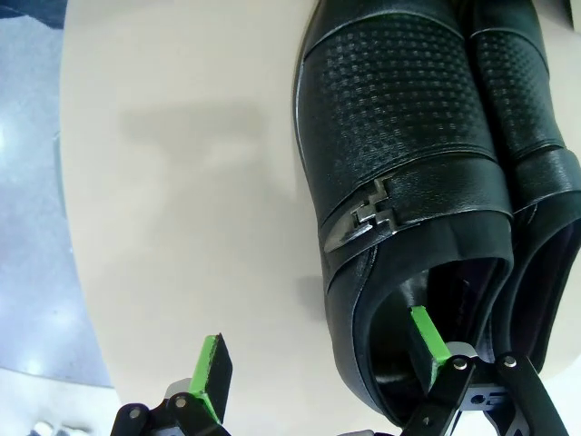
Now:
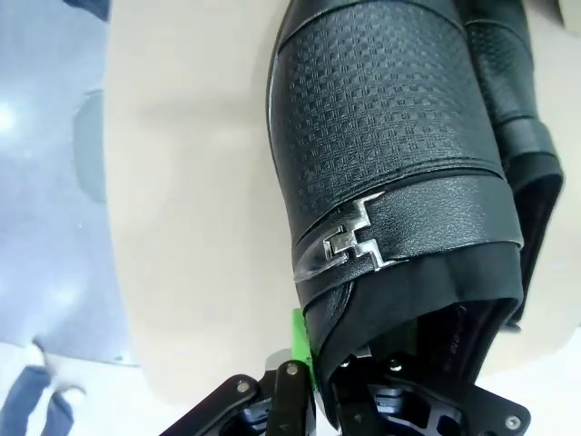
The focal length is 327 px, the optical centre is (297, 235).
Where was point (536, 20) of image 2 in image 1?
[547, 24]
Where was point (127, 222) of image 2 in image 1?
[98, 283]
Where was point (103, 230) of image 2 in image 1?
hidden
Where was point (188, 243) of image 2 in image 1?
[166, 304]
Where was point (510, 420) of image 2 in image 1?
on the gripper
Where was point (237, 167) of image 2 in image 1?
[214, 218]
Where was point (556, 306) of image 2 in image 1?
[568, 326]
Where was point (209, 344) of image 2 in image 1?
hidden
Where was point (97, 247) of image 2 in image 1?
hidden
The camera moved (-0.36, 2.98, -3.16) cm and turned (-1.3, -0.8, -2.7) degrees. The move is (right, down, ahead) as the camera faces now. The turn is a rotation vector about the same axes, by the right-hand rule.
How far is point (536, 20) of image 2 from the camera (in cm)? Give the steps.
In image 1: (547, 24)
Lens distortion: too large to triangulate
Depth ~ 19.4 cm
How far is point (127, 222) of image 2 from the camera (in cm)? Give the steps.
In image 1: (98, 283)
Lens distortion: too large to triangulate
Depth ~ 22.1 cm
